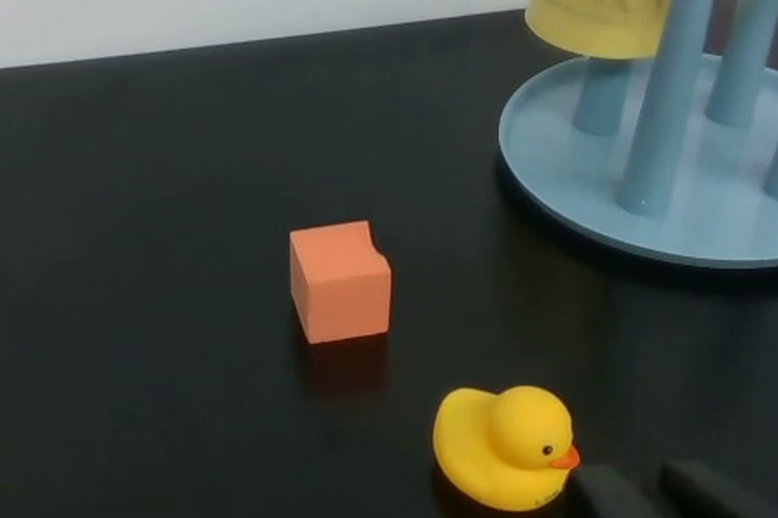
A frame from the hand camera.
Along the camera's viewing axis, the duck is 38.8 centimetres out.
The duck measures 5.1 centimetres across.
